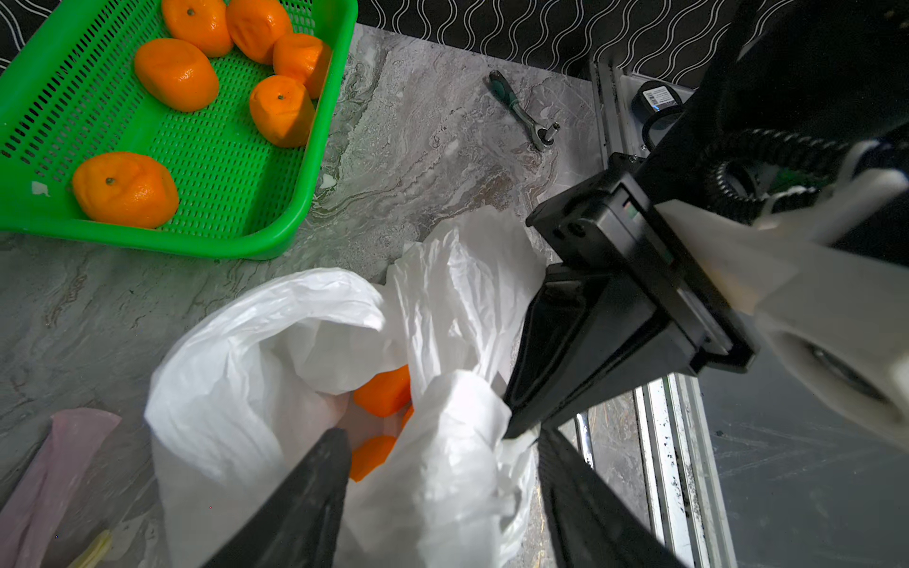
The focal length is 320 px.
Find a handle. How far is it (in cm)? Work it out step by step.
Position in the image: (503, 89)
Edge pixels: (490, 72), (513, 105)
Span in pixels = √((513 - 490)² + (105 - 72)²) = 40 px
Actual span ≈ 6.3 cm
Distance from the camera = focal length · actual span / span in pixels = 320 · 6.3 / 40 = 50.4 cm
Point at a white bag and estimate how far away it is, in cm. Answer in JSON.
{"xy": [475, 259], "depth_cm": 15.6}
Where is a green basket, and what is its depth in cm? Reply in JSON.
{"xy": [77, 111], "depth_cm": 31.7}
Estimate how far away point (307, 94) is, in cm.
38.8
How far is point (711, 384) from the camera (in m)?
0.397
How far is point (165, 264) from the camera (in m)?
0.336
